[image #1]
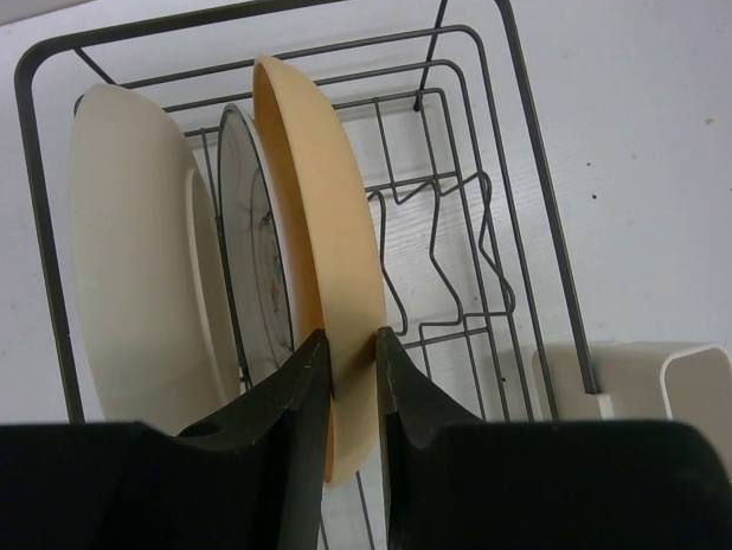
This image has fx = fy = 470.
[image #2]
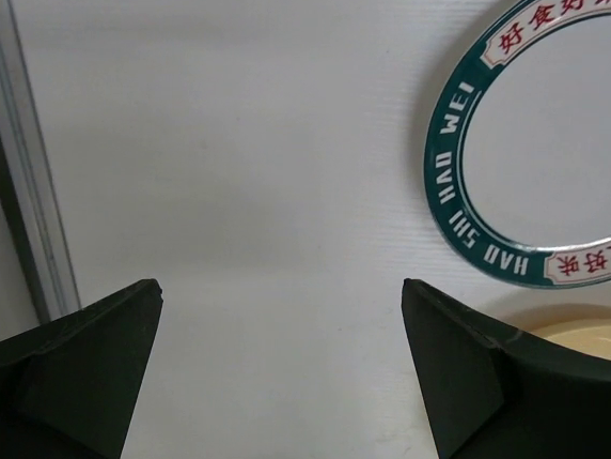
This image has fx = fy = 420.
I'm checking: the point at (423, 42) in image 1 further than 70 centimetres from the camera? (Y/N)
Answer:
N
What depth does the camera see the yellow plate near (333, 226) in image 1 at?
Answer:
approx. 14.2 centimetres
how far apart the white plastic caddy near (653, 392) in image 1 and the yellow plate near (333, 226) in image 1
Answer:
approx. 15.7 centimetres
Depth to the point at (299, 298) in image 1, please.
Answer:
approx. 16.0 centimetres
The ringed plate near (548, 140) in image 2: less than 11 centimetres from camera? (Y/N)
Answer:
N
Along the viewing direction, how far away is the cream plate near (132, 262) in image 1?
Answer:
approx. 14.6 centimetres
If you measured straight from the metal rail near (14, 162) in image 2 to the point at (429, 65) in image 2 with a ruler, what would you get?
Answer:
approx. 27.9 centimetres
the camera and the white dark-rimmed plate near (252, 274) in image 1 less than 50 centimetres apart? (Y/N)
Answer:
Y
